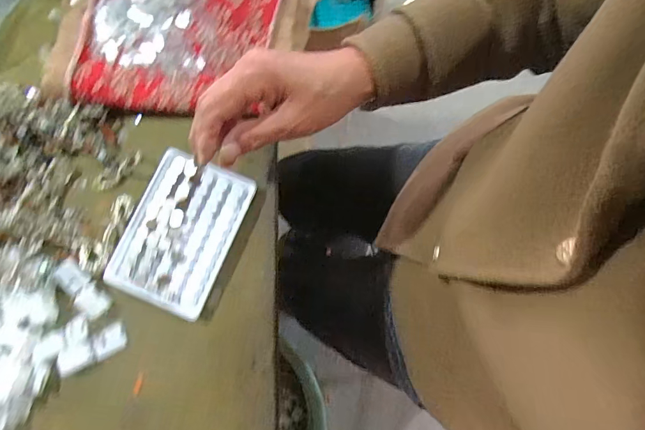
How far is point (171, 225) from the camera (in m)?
0.346
